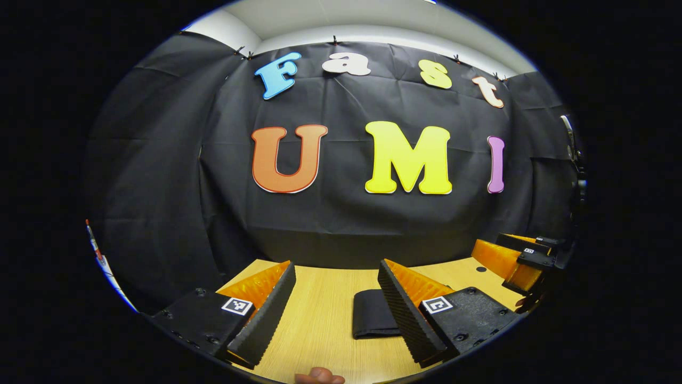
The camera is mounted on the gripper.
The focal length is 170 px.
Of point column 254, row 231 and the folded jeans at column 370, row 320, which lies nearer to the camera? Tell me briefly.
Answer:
The folded jeans at column 370, row 320, by the look of it.
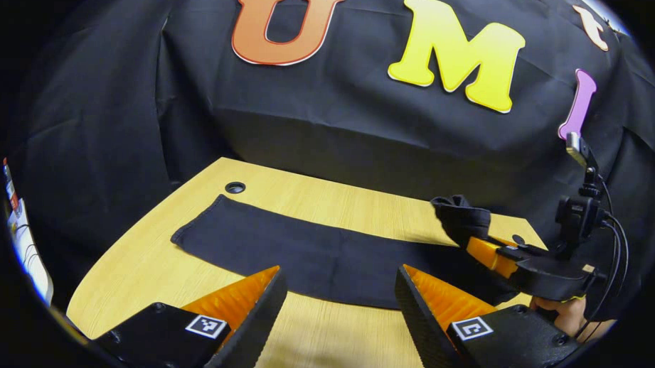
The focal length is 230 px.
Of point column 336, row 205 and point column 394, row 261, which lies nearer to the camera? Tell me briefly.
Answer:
Point column 394, row 261, by the look of it.
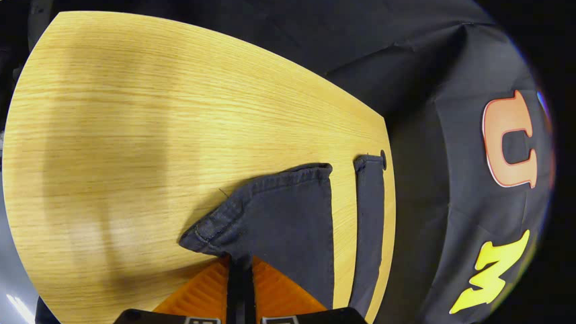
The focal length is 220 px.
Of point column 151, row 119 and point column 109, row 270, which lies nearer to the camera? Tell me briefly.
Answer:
Point column 109, row 270, by the look of it.
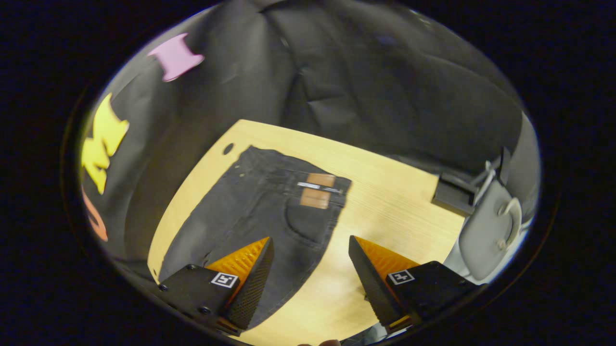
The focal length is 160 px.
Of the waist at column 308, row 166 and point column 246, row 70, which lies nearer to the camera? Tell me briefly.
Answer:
The waist at column 308, row 166, by the look of it.
